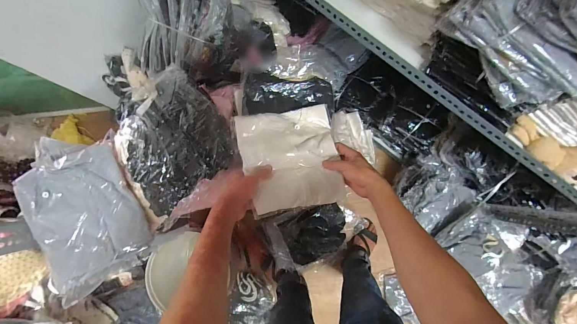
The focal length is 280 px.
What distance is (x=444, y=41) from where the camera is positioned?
601mm

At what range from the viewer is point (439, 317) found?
1.162ft

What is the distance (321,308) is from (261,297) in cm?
28.8

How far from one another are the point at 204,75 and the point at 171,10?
0.167 metres

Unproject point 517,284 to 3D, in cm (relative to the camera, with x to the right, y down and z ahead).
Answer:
(90.2, 48.4, 109.8)

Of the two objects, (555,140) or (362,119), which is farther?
(362,119)

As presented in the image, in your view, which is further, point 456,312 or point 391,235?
point 391,235

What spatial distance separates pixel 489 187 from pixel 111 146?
1101 millimetres

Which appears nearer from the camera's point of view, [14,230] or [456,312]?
[456,312]

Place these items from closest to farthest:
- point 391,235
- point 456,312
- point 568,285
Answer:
point 456,312 → point 391,235 → point 568,285

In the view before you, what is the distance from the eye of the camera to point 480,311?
0.332 metres

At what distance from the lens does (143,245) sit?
608 mm

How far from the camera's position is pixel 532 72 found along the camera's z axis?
0.463 meters

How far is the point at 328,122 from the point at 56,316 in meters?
0.780

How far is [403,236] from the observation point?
450mm

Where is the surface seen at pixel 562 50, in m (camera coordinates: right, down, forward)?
(0.406, -0.165, 0.414)

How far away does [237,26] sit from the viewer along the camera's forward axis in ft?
2.742

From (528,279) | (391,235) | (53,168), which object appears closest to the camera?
(391,235)

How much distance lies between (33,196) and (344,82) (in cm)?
104.4

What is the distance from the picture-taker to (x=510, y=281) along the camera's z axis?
1.104 metres

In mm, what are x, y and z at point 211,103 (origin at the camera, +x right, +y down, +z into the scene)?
(-174, -133, 634)

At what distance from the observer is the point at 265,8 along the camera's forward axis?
994 millimetres

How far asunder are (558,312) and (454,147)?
0.683 m
